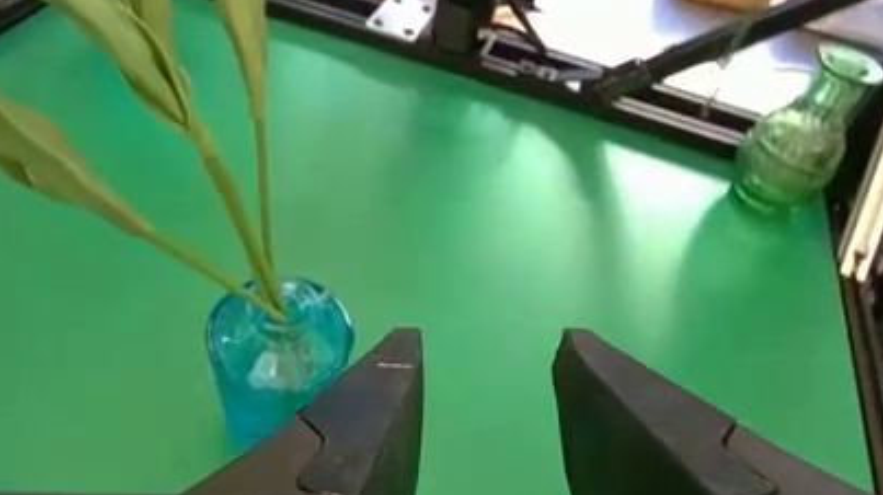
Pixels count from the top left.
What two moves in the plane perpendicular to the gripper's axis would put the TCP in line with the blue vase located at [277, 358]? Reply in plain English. It's 7 cm left and 11 cm down in the gripper's frame.
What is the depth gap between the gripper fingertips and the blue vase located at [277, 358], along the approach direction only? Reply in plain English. Around 20 cm forward.
